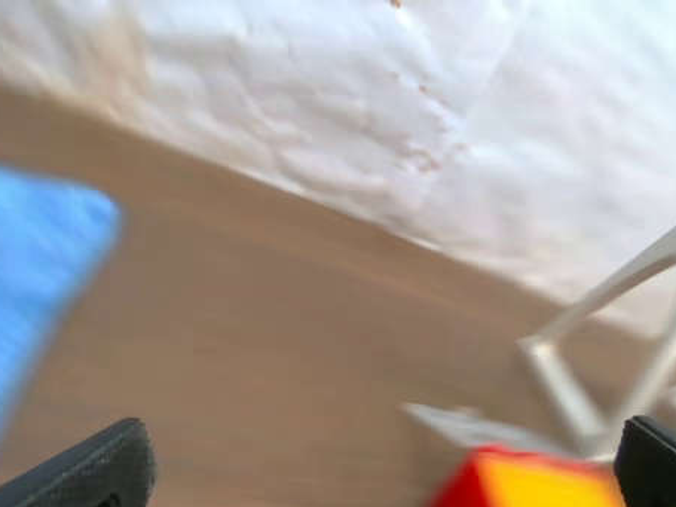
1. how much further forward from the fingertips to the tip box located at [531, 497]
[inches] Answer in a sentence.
Only counting the approach direction, the tip box located at [531, 497] is forward of the fingertip plane by 5.2in.
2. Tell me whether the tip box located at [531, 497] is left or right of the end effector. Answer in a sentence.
The lateral correction needed for the tip box located at [531, 497] is to the right.
